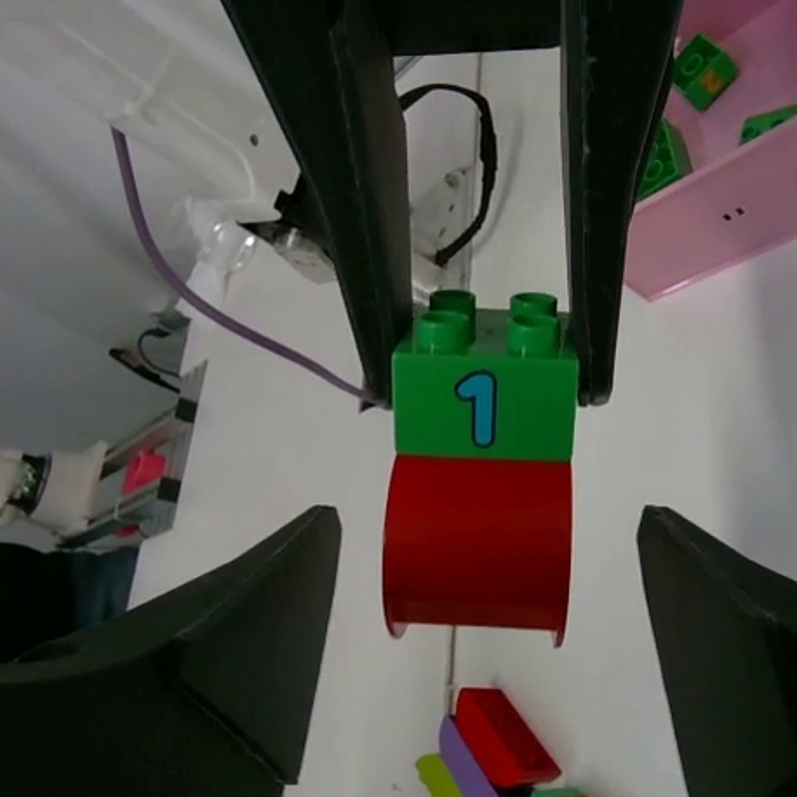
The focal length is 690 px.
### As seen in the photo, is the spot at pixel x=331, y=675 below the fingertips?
Yes

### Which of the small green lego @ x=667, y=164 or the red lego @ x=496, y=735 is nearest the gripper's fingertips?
The red lego

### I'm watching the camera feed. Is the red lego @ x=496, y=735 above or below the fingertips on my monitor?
Below

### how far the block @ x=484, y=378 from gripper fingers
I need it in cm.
4 cm

